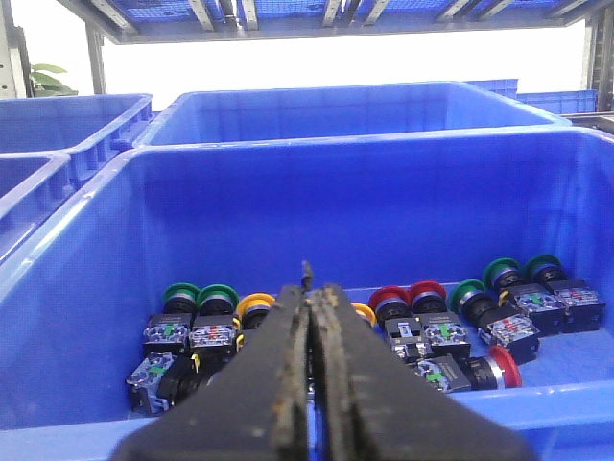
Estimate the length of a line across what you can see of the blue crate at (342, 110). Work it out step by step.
True size ≈ 42.5 cm
Edge pixels: (155, 119), (519, 103)
Apparent size = √((519 − 155)² + (119 − 103)²) = 364 px
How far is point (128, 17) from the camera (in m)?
1.81
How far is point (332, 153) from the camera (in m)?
0.42
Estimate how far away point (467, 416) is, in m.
0.07
